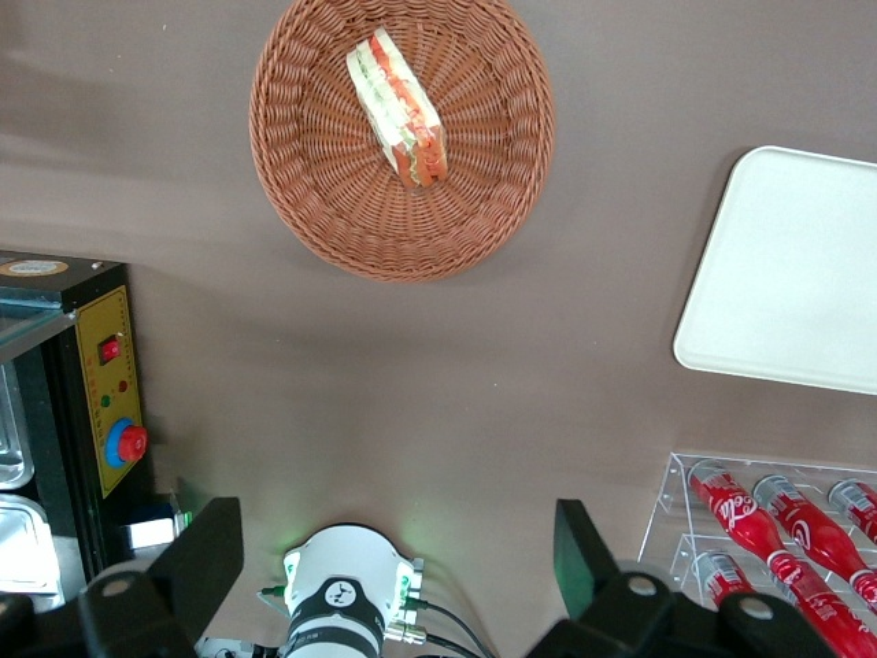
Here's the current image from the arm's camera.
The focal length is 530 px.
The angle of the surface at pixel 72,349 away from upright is 8°.
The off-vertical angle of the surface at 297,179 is 32°.
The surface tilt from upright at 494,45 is 32°.
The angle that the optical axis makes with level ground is 69°.
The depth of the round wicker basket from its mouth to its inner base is 43 mm.
